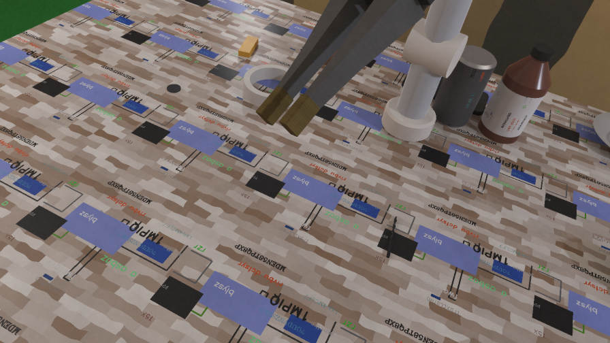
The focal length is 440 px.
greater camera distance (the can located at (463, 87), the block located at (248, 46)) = block
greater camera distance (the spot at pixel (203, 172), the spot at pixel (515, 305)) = spot at pixel (203, 172)
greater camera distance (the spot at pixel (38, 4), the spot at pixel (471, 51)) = spot at pixel (38, 4)
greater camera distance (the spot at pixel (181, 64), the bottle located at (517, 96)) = spot at pixel (181, 64)
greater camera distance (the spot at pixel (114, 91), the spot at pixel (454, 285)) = spot at pixel (114, 91)
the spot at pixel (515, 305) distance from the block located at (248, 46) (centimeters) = 61.1
